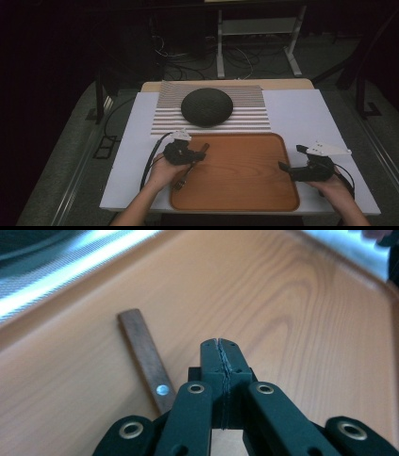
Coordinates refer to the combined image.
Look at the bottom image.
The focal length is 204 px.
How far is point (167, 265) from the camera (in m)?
0.182
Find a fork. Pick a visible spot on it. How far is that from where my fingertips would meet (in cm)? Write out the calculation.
Where the fingertips would meet: at (218, 354), depth ≈ 11.2 cm
Fork: at (146, 357), depth ≈ 13.0 cm
Ahead = object depth - fingertip depth = 13.0 - 11.2 = 1.8 cm
Right of the fingertips ≈ -4.4 cm
Down from the fingertips ≈ 0.3 cm
Distance = √(ahead² + right² + down²) = √(1.8² + (-4.4)² + 0.3²) = 4.8 cm
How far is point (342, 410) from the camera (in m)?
0.154
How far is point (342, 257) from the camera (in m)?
0.276
